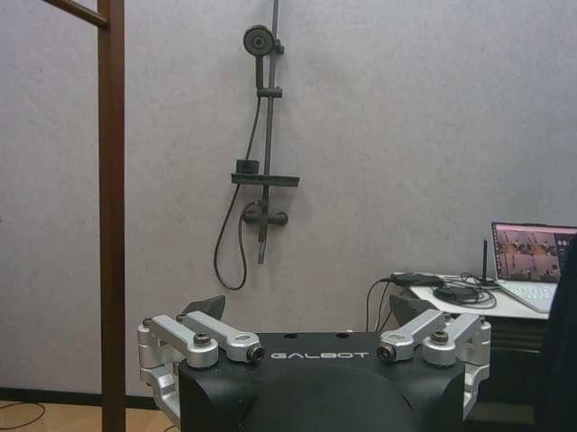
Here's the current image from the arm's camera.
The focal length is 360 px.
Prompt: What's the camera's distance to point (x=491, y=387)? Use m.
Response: 1.10 m.

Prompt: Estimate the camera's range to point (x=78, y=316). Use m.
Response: 1.60 m.

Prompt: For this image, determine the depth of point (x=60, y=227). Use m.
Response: 1.57 m.

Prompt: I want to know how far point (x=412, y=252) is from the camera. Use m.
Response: 1.53 m.

